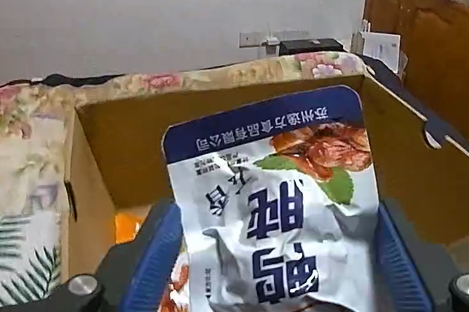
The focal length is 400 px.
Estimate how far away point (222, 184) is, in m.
0.119
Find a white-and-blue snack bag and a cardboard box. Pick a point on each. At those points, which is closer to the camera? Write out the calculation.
White-and-blue snack bag: at (272, 184), depth ≈ 11.4 cm
Cardboard box: at (454, 201), depth ≈ 31.3 cm
Compare the depths: 11.4 < 31.3
Answer: white-and-blue snack bag
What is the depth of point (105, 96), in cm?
110.9
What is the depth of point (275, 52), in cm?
223.7
